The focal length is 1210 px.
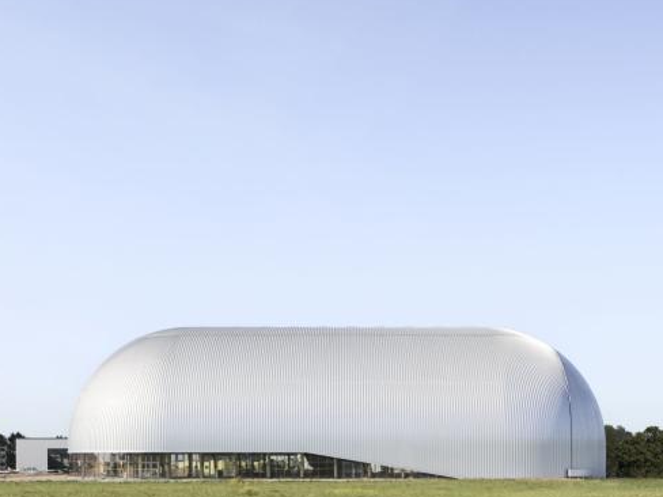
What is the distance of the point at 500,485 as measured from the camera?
75.6 m

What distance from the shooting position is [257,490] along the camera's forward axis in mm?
64468

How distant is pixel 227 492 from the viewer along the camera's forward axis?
208ft

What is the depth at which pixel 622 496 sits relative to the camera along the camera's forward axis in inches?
2281

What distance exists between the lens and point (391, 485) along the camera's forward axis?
77054 mm

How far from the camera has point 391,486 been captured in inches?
2898

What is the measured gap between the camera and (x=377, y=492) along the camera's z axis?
208ft

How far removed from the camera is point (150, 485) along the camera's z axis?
2996 inches
